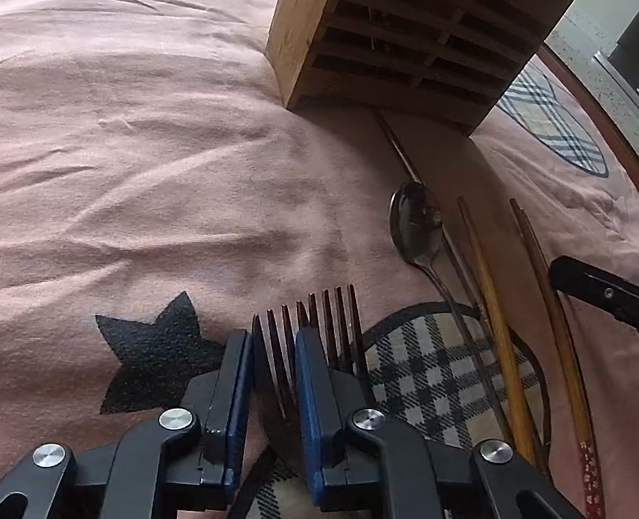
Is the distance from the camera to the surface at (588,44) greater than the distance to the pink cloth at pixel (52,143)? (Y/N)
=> Y
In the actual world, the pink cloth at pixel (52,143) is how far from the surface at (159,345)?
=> 9.5 cm
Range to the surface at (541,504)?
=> 5.8 cm
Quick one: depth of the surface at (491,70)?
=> 22.1 cm
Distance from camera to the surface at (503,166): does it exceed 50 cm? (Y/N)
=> N
